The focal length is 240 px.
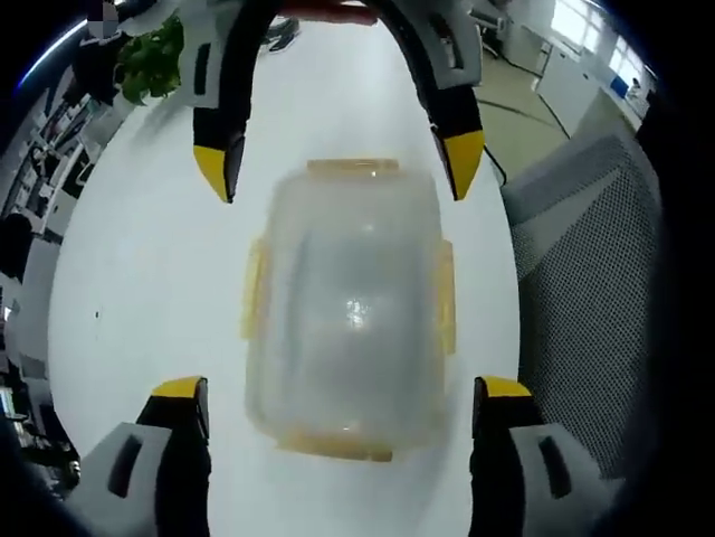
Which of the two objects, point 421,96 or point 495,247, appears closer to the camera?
point 421,96

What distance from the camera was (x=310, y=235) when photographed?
0.706 feet

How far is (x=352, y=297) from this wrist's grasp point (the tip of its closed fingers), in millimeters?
77

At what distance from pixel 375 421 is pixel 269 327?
12.0cm

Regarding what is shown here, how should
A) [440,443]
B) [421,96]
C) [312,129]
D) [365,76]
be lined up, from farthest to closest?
[365,76]
[312,129]
[440,443]
[421,96]

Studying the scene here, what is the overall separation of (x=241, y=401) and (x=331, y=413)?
84mm

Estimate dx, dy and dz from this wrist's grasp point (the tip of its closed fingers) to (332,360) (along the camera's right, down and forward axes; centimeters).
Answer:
(-1.4, 2.2, 5.7)

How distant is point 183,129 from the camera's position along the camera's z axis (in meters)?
0.316

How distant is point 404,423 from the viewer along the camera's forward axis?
6.32 inches

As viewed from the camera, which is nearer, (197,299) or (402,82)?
(197,299)

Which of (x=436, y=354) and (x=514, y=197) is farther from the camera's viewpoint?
(x=514, y=197)

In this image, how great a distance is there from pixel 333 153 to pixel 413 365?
0.752 feet

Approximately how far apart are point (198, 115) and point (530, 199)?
11.30 inches

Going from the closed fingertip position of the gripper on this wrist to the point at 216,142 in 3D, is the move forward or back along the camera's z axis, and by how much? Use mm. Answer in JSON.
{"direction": "back", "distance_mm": 30}

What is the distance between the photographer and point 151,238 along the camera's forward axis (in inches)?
9.48

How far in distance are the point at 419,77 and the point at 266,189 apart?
20.7 centimetres

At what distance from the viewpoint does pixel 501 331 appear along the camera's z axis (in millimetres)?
174

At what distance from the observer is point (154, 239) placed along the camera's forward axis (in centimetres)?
23.9

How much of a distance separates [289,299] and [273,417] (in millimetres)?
109

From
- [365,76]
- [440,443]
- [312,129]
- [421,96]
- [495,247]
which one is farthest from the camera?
[365,76]

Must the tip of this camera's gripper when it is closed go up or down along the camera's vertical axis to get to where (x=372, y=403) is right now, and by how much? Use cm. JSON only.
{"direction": "down", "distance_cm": 5.6}

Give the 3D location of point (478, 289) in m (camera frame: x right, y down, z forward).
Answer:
(0.111, 0.016, 0.187)

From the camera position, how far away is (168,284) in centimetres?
21.7

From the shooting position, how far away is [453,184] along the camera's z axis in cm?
11.2

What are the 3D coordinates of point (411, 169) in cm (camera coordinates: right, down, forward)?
(6.3, -10.7, 22.9)

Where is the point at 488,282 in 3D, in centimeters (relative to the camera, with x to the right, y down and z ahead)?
(12.3, 1.0, 18.8)

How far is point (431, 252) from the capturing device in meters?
0.201
